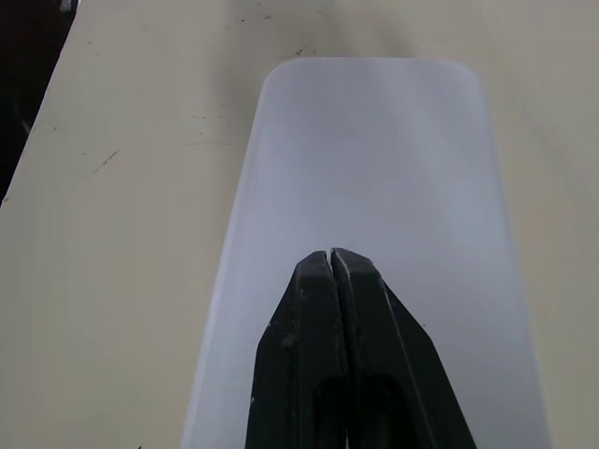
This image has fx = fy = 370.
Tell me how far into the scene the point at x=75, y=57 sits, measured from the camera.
roughly 0.217 metres

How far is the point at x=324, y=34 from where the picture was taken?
roughly 0.211 metres

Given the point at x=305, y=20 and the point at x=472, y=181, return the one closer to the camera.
the point at x=472, y=181

